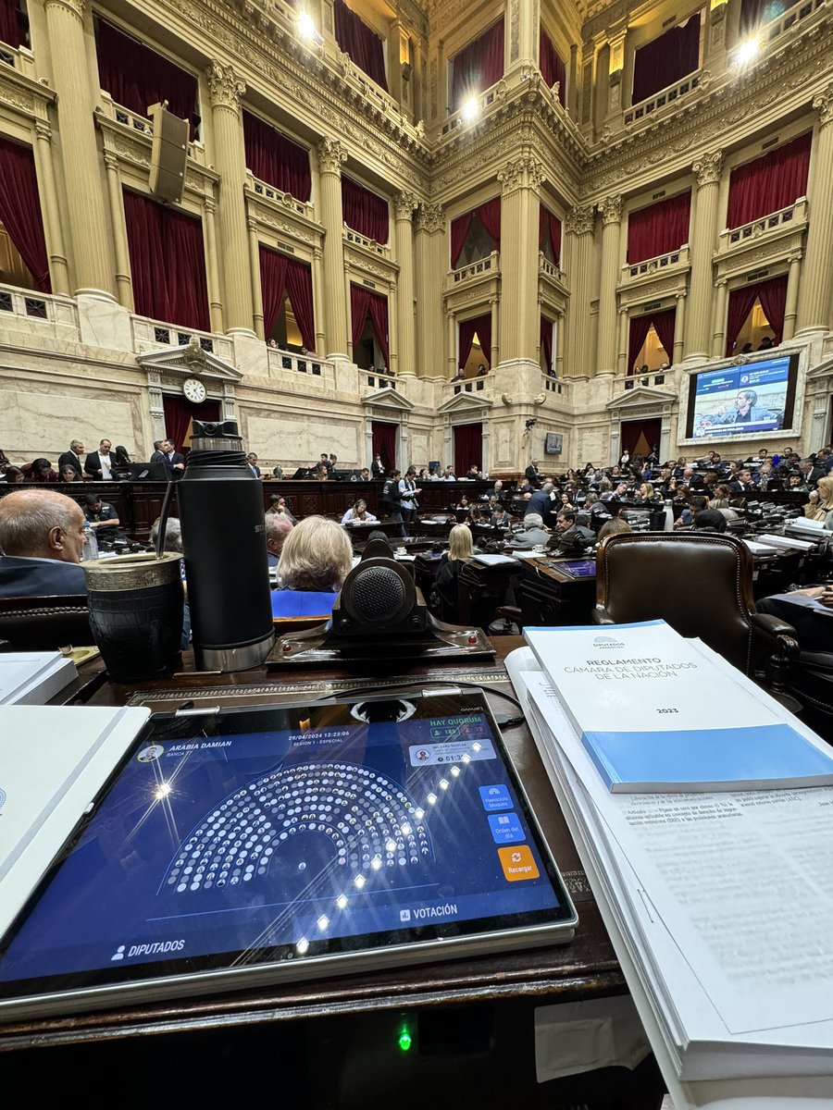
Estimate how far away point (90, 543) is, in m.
2.727
